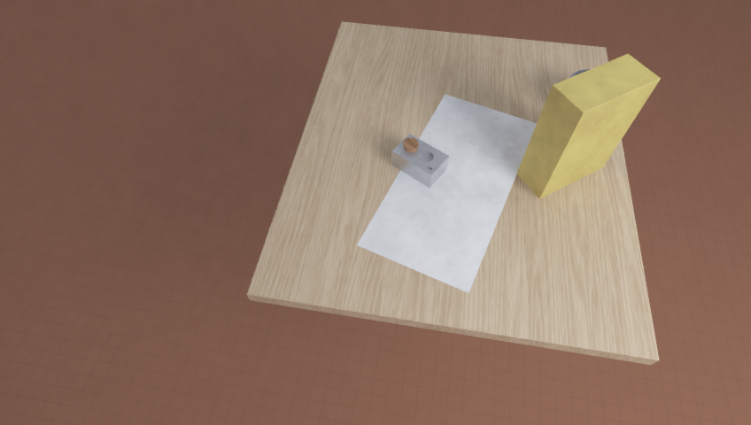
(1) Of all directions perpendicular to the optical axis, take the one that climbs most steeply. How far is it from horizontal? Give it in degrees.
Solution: Approximately 33°.
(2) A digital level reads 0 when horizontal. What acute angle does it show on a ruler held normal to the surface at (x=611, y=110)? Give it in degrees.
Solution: Approximately 0°.
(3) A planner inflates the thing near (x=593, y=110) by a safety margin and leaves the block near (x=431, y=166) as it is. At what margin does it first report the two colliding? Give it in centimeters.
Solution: Approximately 13.6 cm.
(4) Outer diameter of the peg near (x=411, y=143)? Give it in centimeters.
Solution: Approximately 2.9 cm.
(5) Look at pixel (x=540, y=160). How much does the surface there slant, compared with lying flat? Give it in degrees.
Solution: Approximately 90°.
